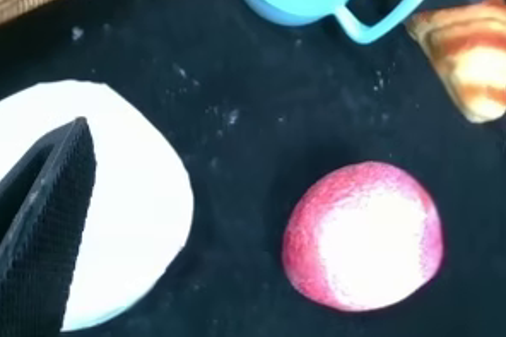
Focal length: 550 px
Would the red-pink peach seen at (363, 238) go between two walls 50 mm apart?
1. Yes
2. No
2
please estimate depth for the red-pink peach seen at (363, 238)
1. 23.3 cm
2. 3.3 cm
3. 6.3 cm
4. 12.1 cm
1
